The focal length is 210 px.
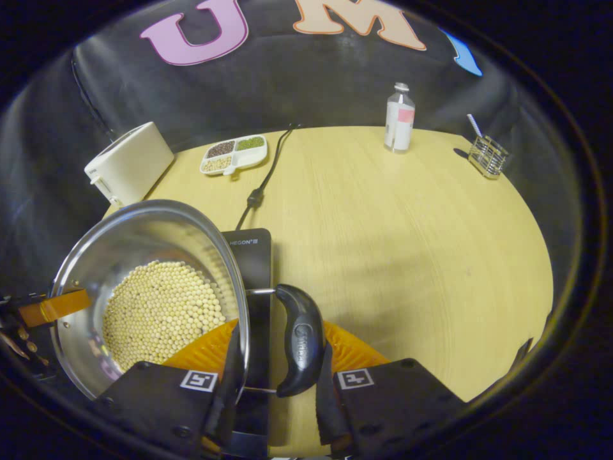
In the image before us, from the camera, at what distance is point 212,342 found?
95mm

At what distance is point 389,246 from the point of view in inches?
10.85

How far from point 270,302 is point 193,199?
0.996 ft

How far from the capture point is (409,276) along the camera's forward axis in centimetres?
24.4

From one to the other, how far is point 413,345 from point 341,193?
11.26 inches

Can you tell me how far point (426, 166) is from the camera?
1.278ft

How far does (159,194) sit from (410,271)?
1.729 feet

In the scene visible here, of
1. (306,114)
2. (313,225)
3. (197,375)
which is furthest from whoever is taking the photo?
(306,114)

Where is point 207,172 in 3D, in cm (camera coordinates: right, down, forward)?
(-20.9, -14.3, 39.1)

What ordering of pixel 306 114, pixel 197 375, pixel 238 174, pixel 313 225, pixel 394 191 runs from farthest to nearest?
pixel 306 114 > pixel 238 174 > pixel 394 191 > pixel 313 225 > pixel 197 375

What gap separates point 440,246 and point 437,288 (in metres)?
0.077

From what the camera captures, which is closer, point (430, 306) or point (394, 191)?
point (430, 306)

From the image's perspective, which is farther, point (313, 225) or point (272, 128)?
point (272, 128)

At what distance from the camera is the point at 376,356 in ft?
0.281

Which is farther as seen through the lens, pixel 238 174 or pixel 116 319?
pixel 238 174

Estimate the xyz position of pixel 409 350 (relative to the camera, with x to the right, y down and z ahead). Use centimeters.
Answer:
(13.0, 15.6, 18.1)

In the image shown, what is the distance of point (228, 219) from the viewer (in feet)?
1.069

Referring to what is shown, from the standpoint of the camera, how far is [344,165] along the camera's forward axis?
0.399m

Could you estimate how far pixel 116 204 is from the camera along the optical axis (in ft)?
1.032

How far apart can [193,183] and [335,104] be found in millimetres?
441

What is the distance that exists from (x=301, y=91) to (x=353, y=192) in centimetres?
35.5

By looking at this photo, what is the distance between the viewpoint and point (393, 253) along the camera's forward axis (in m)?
0.268

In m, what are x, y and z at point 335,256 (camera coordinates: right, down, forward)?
(0.040, 0.040, 0.272)
